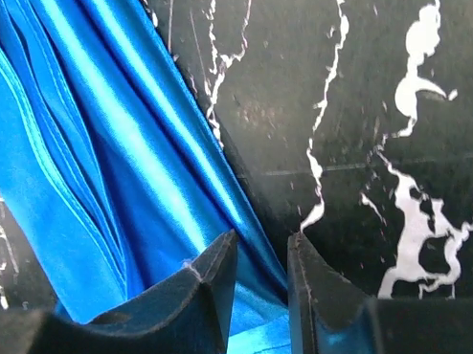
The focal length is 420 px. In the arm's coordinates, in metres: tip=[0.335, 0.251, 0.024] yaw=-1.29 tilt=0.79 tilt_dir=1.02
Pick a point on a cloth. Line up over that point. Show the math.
Cloth: at (31, 28)
Where the gripper would land: (274, 232)
Offset right in the image ≈ -0.124 m
Offset up in the image ≈ 0.076 m
Image right, in the arm's axes = (cos(yaw), sin(yaw)) = (cos(-1.29), sin(-1.29)) = (0.277, -0.961)
Image up, in the arm's axes = (-sin(yaw), cos(yaw)) = (0.961, 0.277)
Move = offset right * image right + offset up * image up = -0.124 * (0.277, -0.961) + 0.076 * (0.961, 0.277) = (0.039, 0.140) m
Goal = tip + move = (0.335, 0.251) + (0.039, 0.140) = (0.374, 0.391) m
Length of the move = sqrt(0.039^2 + 0.140^2) = 0.145 m
Lined up already (within 0.02 m)? 0.145 >= 0.02, so no
